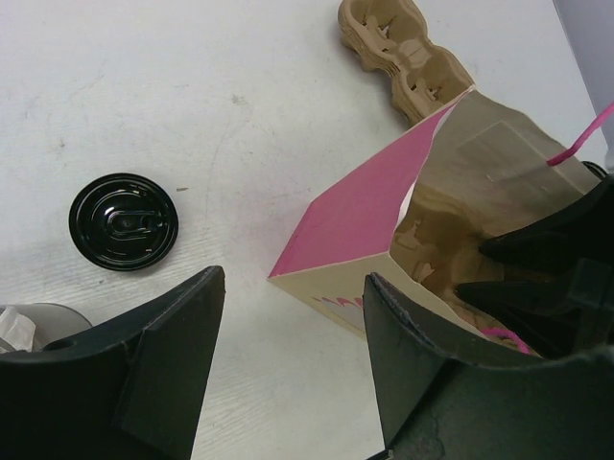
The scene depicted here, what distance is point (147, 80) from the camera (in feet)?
1.368

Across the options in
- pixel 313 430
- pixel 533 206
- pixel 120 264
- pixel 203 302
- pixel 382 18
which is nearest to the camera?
pixel 203 302

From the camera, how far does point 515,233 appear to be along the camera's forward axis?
246 millimetres

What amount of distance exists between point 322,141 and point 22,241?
338mm

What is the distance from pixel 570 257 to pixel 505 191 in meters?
0.064

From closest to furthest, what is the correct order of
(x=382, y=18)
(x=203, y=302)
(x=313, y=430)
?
1. (x=203, y=302)
2. (x=313, y=430)
3. (x=382, y=18)

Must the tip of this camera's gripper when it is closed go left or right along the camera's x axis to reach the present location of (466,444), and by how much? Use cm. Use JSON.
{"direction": "right", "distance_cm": 3.1}

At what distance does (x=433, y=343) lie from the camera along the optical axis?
0.253ft

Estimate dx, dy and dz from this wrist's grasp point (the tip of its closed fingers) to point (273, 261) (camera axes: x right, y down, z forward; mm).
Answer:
(-30, 13, 279)

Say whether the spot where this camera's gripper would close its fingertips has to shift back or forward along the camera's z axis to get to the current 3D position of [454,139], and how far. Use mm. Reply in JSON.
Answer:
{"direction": "forward", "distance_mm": 98}

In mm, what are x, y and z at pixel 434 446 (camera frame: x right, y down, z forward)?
(25, 40, 71)

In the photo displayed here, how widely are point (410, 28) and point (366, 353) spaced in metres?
0.418

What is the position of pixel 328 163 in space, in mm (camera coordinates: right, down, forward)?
(29, -89, 472)

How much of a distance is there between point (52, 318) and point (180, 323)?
0.886ft

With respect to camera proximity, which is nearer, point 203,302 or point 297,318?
point 203,302

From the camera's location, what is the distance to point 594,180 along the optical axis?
223mm

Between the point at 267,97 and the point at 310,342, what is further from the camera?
the point at 267,97

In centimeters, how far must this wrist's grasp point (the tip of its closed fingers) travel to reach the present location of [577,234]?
16.9

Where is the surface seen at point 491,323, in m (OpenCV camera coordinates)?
(0.135, 0.065, 0.271)

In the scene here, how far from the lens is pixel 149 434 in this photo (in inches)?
3.21

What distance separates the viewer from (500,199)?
276 millimetres

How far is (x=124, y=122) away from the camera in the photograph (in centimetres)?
40.2

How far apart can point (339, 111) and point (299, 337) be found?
0.287 meters

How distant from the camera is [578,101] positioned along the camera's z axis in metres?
0.646

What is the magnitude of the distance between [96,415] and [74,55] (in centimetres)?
45.3

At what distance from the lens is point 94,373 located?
0.199 ft

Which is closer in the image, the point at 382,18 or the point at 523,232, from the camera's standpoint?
the point at 523,232
